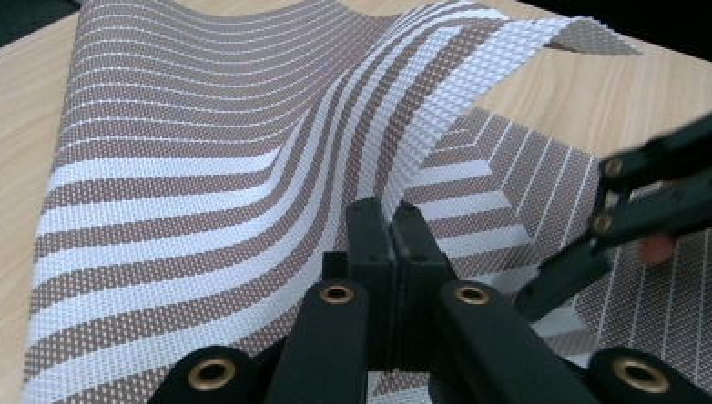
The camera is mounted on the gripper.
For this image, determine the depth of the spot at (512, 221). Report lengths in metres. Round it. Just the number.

0.21

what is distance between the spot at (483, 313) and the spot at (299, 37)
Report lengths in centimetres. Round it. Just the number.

28

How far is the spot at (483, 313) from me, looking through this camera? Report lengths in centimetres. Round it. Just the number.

7

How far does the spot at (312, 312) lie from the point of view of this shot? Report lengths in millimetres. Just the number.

67

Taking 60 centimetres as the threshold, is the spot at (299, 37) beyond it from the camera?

No.

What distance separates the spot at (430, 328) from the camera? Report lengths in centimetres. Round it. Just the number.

8

